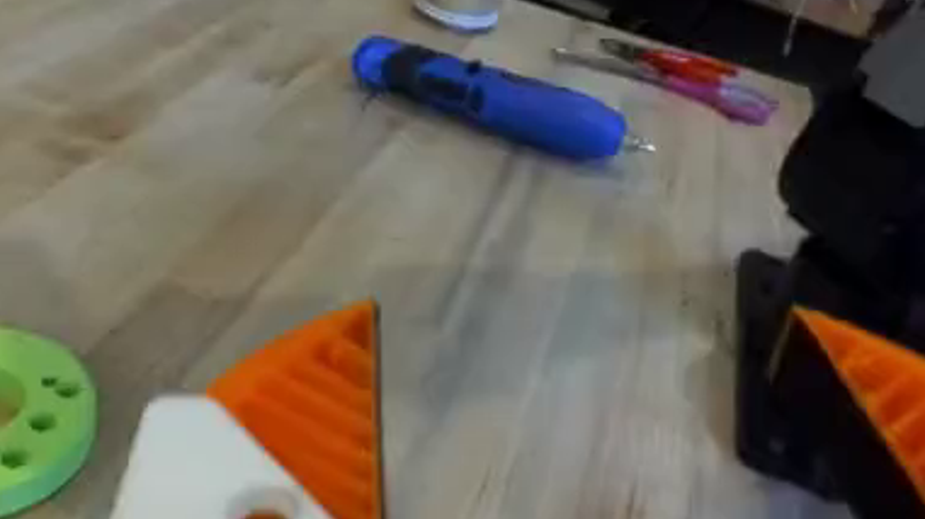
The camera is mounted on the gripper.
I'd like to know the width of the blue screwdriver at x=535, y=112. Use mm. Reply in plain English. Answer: The estimated width of the blue screwdriver at x=535, y=112 is 42 millimeters.
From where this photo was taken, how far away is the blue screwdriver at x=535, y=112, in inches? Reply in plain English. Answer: Relative to the camera, the blue screwdriver at x=535, y=112 sits at a depth of 24.3 inches.
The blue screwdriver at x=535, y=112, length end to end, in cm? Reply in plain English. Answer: The physical length of the blue screwdriver at x=535, y=112 comes to roughly 20.8 centimeters.
